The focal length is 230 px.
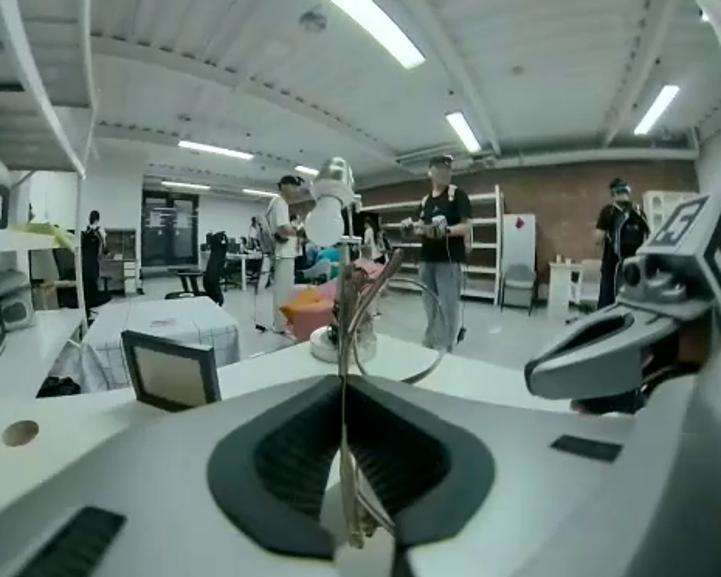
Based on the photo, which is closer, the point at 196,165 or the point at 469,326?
the point at 469,326

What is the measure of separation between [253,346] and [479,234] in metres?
4.133

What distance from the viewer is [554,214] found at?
11.355 ft

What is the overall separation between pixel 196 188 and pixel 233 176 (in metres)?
0.888

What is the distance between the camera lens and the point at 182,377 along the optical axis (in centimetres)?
24.5

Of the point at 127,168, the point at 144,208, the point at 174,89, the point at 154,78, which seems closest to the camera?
the point at 154,78

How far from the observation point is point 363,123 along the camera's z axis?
3091 millimetres

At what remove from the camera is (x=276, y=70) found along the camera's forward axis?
1.741m

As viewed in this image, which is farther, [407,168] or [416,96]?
[407,168]

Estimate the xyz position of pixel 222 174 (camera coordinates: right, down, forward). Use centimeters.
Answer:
(-305.9, -249.0, 426.4)

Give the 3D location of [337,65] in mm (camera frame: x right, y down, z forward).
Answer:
(-192, -2301, 1780)

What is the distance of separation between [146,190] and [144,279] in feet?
6.138

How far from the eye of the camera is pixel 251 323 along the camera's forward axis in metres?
2.697

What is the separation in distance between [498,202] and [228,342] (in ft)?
14.173

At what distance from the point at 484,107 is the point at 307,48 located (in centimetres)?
216.5

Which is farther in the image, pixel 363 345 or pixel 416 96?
pixel 416 96

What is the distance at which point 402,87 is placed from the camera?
2.187m

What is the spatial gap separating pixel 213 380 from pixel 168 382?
7.7 centimetres

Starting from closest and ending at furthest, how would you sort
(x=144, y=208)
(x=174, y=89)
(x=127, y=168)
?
(x=174, y=89)
(x=127, y=168)
(x=144, y=208)

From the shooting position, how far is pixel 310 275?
3.096 metres

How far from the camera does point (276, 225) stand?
2167 mm

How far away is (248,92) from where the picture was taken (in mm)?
1838

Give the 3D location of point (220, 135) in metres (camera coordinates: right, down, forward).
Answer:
(-2.345, -2.550, 3.017)
